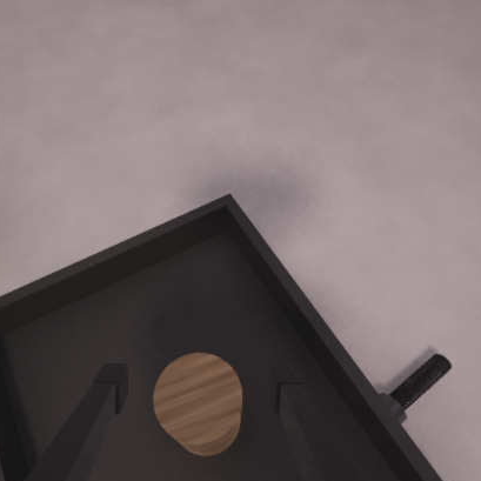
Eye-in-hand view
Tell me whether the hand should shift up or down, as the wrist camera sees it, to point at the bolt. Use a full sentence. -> Aiming the end effector at the bolt requires, in the camera image, a move down.
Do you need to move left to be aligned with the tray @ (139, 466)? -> Yes.
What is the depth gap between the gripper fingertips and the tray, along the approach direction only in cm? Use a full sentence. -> Moving straight along its axis, the tool tip reaches the level of the tray after 4.3 centimeters.
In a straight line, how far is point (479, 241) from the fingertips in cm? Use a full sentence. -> Right now, point (479, 241) is 24.1 centimeters from the gripper tips.
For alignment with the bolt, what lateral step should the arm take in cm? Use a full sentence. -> The lateral move that lines the hand up with the bolt is 12.3 centimeters right.
